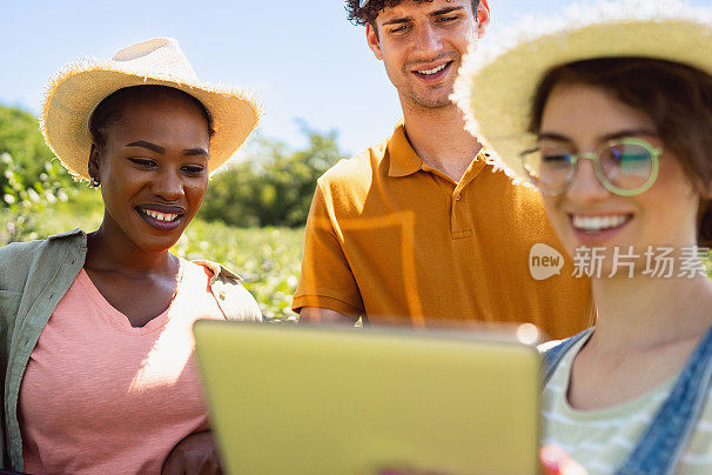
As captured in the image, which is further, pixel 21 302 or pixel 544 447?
pixel 21 302

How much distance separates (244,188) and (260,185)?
919 mm

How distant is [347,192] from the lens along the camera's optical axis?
3037 mm

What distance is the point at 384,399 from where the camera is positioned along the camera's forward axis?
96cm

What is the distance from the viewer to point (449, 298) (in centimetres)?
284

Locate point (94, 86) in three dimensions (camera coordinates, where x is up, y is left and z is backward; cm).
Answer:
(54, 94, -256)

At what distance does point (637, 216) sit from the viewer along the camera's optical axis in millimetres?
1440

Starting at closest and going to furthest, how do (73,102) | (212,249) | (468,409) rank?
(468,409) → (73,102) → (212,249)

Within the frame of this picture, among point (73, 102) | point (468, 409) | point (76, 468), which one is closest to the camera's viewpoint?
point (468, 409)

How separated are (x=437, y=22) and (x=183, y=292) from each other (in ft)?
4.87

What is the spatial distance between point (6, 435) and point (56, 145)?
1153mm

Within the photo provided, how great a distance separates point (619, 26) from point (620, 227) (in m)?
0.41

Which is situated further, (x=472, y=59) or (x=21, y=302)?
(x=21, y=302)

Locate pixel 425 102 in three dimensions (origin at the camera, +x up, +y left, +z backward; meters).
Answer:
(0.55, -0.29, -3.01)

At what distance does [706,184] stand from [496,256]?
1.38m

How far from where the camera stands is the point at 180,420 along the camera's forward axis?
92.0 inches

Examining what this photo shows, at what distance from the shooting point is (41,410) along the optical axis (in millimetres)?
2240

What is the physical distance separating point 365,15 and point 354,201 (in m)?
0.83

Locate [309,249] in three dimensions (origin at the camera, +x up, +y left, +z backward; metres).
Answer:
(-0.05, 0.20, -3.04)

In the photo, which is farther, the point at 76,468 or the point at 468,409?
the point at 76,468

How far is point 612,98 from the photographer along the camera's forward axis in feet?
4.84

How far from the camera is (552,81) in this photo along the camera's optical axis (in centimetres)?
166

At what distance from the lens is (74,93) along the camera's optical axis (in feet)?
8.53
